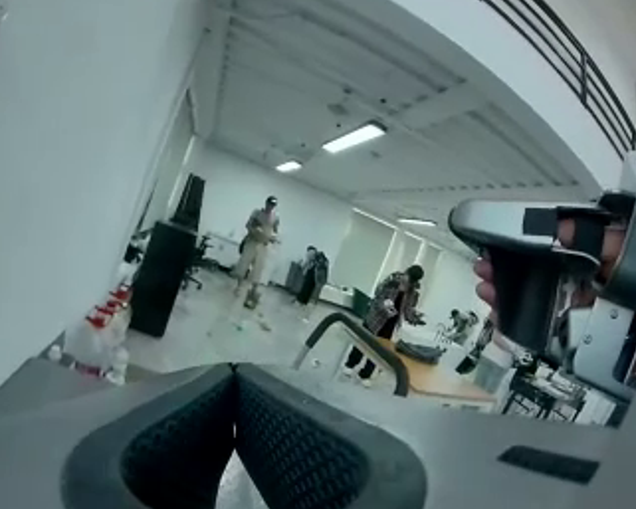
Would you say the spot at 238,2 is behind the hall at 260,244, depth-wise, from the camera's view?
No.
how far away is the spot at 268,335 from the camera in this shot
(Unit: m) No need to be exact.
3.86 metres.
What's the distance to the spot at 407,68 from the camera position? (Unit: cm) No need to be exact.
214 centimetres.
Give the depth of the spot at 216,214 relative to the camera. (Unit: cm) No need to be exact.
592 centimetres.
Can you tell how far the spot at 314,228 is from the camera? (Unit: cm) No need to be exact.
672 centimetres.
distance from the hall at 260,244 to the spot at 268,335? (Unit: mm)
1692 millimetres.
